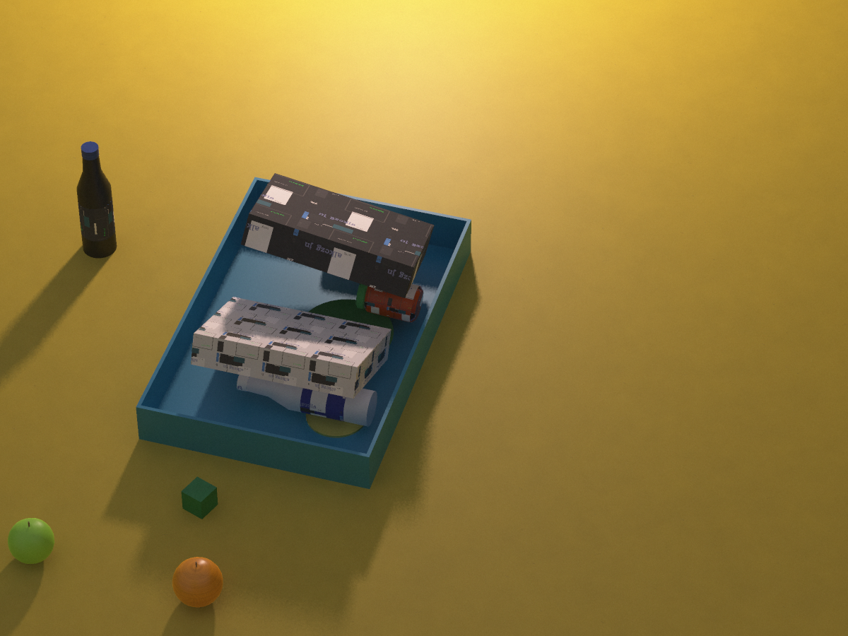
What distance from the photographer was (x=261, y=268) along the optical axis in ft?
17.22

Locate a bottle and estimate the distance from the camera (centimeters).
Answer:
(315, 401), 493.9 centimeters

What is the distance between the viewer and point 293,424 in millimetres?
4971

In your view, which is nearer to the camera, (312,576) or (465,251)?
(312,576)

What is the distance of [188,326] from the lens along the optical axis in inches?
199.90

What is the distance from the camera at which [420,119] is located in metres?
5.55

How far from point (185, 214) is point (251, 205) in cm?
13.0

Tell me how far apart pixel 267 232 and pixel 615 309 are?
62.7 cm

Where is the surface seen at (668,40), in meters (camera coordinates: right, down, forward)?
(0.468, -0.530, 5.718)

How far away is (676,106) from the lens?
5575mm

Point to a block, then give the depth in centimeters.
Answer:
(199,497), 479.9 centimeters

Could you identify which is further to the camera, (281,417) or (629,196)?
(629,196)

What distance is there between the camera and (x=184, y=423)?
489.2cm

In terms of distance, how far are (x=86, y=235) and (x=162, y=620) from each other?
0.86 m

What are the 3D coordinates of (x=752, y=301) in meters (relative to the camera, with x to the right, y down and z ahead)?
(0.571, -0.029, 5.191)

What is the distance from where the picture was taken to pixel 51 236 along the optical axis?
5314 millimetres

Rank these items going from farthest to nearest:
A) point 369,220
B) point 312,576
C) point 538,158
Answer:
1. point 538,158
2. point 369,220
3. point 312,576

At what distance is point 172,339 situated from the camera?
501.5 cm

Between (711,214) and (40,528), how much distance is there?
138.6 centimetres
